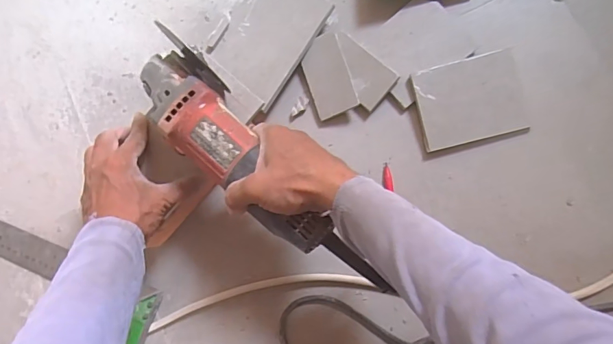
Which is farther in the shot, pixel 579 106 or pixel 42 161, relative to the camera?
pixel 42 161

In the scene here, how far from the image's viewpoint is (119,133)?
18.76 inches

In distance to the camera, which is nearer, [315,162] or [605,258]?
[315,162]

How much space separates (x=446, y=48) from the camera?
498 millimetres

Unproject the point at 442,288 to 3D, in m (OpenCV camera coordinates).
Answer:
(0.088, 0.075, 0.280)

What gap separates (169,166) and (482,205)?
35.5 centimetres

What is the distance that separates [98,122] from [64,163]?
7.0 cm

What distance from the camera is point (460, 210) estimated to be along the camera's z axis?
1.613 ft

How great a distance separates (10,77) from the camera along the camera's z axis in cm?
58.9

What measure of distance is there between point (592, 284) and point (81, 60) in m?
0.670

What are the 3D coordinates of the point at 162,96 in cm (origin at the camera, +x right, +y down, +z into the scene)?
(-13.6, -7.2, 41.1)

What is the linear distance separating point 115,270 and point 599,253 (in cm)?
48.9

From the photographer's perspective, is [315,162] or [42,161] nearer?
[315,162]

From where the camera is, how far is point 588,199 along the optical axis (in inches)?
18.69

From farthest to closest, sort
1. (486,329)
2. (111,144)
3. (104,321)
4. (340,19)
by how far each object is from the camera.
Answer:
(340,19) > (111,144) > (104,321) > (486,329)

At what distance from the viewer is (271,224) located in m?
0.390

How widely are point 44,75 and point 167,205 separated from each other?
295mm

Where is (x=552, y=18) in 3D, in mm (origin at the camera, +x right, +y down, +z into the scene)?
(276, -172, 486)

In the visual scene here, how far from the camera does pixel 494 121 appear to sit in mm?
484

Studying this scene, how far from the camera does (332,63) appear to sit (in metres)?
0.505

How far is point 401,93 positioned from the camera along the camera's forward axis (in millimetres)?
503

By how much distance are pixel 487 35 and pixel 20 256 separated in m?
0.639

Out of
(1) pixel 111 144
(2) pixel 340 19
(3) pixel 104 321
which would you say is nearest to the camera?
(3) pixel 104 321
